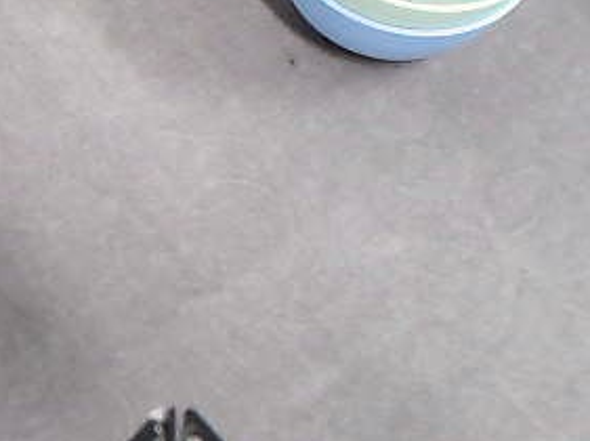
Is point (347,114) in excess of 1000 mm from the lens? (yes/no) No.
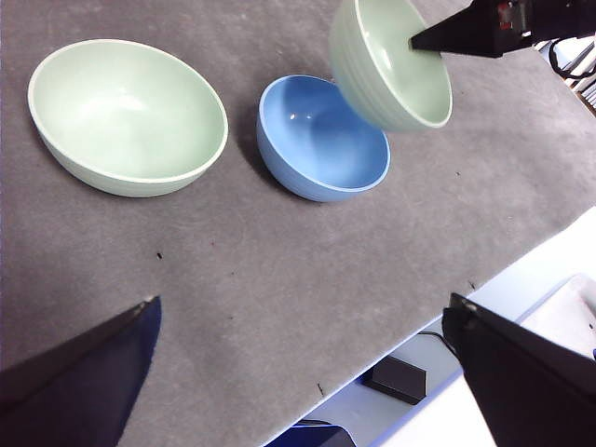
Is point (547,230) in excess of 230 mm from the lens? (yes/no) Yes.
